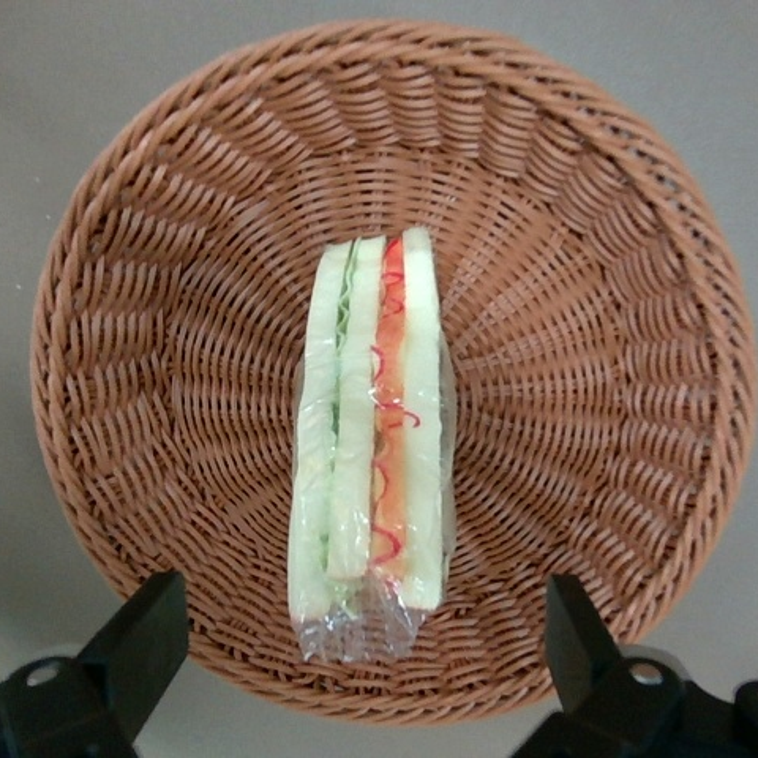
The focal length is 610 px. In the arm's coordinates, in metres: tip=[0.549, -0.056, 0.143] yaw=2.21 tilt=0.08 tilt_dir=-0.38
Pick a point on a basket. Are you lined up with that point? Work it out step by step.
Basket: pixel (586, 316)
Spot straight below the gripper: (380, 544)
Offset right in the picture ~ 0.081 m
Offset up in the picture ~ 0.058 m
Picture right, in the arm's axes = (cos(yaw), sin(yaw)) = (cos(2.21), sin(2.21)) = (-0.597, 0.803)
Picture up, in the arm's axes = (-sin(yaw), cos(yaw)) = (-0.803, -0.597)
Move = offset right * picture right + offset up * picture up = 0.081 * (-0.597, 0.803) + 0.058 * (-0.803, -0.597) = (-0.095, 0.030) m
Target = tip + move = (0.549, -0.056) + (-0.095, 0.030) = (0.454, -0.026) m
Distance to move = sqrt((-0.095)**2 + 0.030**2) = 0.100 m
Lined up (within 0.02 m)? 0.100 >= 0.02, so no
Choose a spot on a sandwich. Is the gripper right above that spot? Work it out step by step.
Sandwich: pixel (368, 428)
Spot straight below the gripper: (380, 544)
Offset right in the picture ~ -0.006 m
Offset up in the picture ~ 0.028 m
Picture right, in the arm's axes = (cos(yaw), sin(yaw)) = (cos(2.21), sin(2.21)) = (-0.597, 0.803)
Picture up, in the arm's axes = (-sin(yaw), cos(yaw)) = (-0.803, -0.597)
Move = offset right * picture right + offset up * picture up = -0.006 * (-0.597, 0.803) + 0.028 * (-0.803, -0.597) = (-0.019, -0.022) m
Target = tip + move = (0.549, -0.056) + (-0.019, -0.022) = (0.530, -0.078) m
Distance to move = sqrt((-0.019)**2 + (-0.022)**2) = 0.029 m
Lined up (within 0.02 m)? 0.029 >= 0.02, so no
